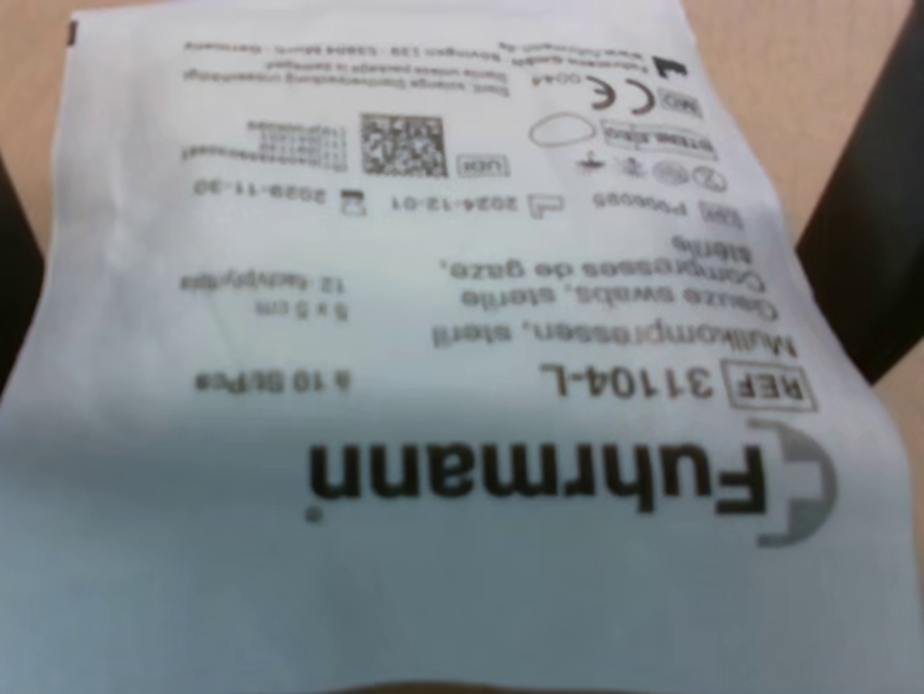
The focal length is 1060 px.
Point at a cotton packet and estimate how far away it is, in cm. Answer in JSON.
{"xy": [407, 371], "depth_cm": 8.5}
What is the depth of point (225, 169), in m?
0.097
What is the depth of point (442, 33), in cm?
11.2
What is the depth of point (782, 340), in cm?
9.1
